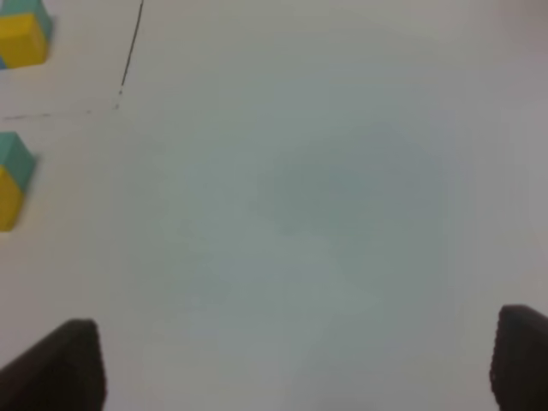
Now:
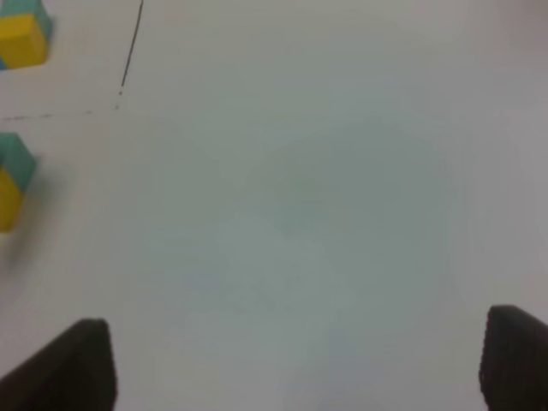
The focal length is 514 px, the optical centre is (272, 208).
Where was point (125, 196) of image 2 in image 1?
[125, 196]
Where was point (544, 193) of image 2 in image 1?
[547, 191]
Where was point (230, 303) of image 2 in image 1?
[231, 303]
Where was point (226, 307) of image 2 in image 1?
[227, 307]
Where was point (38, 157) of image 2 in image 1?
[37, 158]
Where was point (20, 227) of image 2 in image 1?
[19, 227]
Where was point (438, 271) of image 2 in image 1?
[441, 270]
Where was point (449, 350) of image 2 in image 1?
[453, 350]
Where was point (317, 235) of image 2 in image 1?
[318, 235]
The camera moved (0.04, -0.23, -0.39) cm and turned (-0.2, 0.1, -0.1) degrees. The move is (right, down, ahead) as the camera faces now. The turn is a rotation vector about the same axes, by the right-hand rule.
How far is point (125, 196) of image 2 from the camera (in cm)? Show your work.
In image 1: (125, 196)
Lens distortion: small
With the camera's turn undone = (125, 196) rotated by (0.2, -0.1, 0.1) degrees = (124, 194)
Disparity in y = 194 - 196 = -2 px, too small to triangulate
Depth by eye ≈ 45.0 cm
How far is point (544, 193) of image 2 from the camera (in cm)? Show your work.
In image 1: (547, 191)
Lens distortion: small
With the camera's turn undone = (547, 191) rotated by (0.2, -0.1, 0.1) degrees = (546, 190)
Disparity in y = 190 - 193 = -3 px, too small to triangulate
Depth by eye ≈ 41.9 cm
